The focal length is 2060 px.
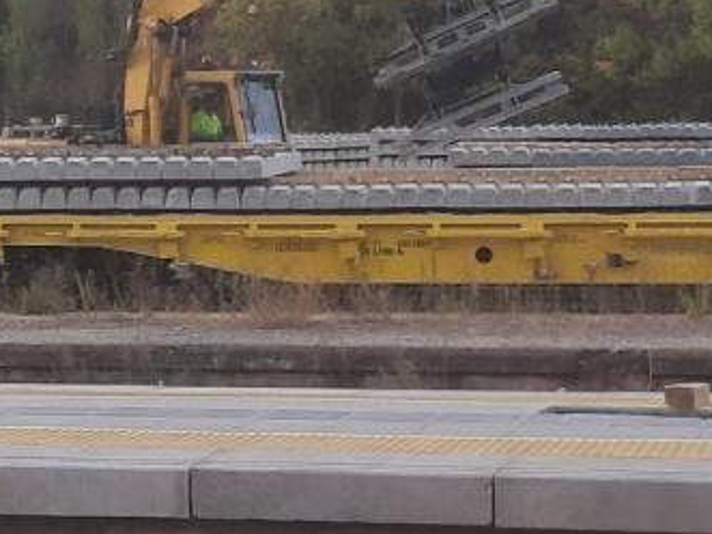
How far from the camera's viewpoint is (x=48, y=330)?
61.6ft

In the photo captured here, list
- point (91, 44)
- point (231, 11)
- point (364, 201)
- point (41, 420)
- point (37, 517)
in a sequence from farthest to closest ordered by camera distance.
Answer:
point (91, 44) → point (231, 11) → point (364, 201) → point (41, 420) → point (37, 517)

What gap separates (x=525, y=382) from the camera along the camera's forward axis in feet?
50.3

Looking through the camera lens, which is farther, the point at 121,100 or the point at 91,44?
the point at 91,44

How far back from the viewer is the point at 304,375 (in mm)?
15629

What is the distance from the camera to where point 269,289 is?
68.1 feet

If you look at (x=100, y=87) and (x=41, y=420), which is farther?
(x=100, y=87)

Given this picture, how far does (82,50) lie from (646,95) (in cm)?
1797

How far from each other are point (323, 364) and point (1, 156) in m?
8.36

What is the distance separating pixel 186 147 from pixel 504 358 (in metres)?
8.99

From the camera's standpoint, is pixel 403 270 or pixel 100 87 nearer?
pixel 403 270

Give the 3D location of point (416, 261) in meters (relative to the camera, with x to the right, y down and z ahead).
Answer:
(0.60, -0.06, 20.73)

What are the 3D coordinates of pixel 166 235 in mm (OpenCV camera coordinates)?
(-1956, -321, 21214)

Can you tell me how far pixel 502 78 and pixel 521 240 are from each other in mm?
33288

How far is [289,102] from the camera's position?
56993 mm

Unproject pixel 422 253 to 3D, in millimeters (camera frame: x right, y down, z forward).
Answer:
(660, -143, 20648)

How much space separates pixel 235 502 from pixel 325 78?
161ft

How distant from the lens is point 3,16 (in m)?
67.3

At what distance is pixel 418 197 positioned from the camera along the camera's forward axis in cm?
2057

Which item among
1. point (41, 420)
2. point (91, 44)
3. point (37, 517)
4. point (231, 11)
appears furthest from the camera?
point (91, 44)

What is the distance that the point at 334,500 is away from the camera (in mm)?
8322

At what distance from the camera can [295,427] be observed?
34.5 feet

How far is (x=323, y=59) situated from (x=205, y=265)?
3585cm
